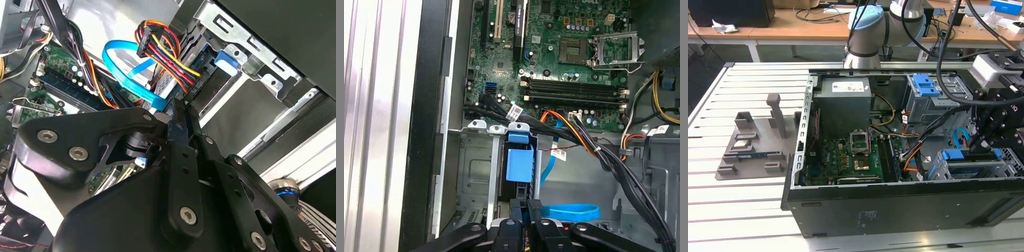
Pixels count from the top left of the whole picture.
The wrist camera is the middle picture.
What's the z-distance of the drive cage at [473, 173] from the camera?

Approximately 32.2 cm.

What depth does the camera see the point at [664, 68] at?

Approximately 29.4 cm.

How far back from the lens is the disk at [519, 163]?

Approximately 17.0 cm.

